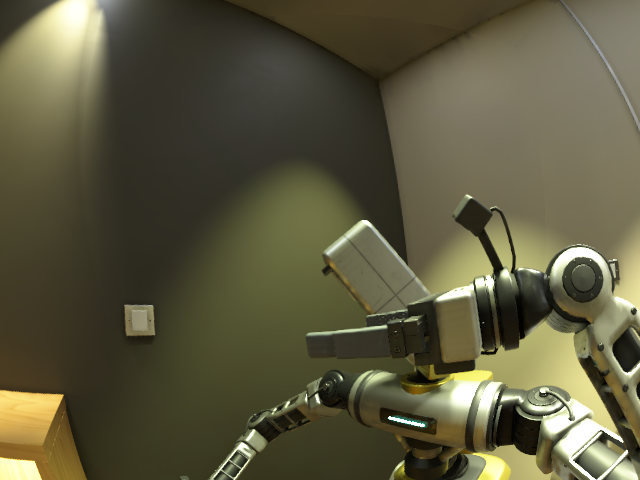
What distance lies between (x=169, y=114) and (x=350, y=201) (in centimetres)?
85.1

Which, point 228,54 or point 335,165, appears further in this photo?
point 335,165

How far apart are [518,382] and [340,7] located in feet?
6.656

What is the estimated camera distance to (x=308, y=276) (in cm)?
107.3

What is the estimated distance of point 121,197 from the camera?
2.240 ft

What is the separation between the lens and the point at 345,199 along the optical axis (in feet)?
4.227

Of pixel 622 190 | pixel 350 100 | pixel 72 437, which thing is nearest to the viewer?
pixel 72 437

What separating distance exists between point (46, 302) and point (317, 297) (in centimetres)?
91.7

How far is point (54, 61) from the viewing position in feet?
1.725

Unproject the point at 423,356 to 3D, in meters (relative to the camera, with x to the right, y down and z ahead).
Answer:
(0.073, 0.082, 0.181)

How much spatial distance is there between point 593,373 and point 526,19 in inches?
69.27

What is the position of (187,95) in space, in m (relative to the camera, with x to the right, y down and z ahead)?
(-0.474, -0.516, 0.862)

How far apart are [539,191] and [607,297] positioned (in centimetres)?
118.3

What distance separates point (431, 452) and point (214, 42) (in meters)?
1.511

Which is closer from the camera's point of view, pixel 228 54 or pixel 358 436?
pixel 228 54

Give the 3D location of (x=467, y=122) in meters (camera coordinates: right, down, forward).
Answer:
(0.768, -0.612, 1.275)

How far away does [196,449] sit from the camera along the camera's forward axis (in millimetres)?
660

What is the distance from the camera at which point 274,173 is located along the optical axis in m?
1.057

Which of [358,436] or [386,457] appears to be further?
[386,457]

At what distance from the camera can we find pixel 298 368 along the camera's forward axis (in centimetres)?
96.3

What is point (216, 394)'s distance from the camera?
2.474ft

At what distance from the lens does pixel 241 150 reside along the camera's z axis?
0.979m

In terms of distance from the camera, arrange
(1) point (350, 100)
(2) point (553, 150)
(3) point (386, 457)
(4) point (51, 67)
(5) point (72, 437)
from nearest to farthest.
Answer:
1. (5) point (72, 437)
2. (4) point (51, 67)
3. (2) point (553, 150)
4. (3) point (386, 457)
5. (1) point (350, 100)
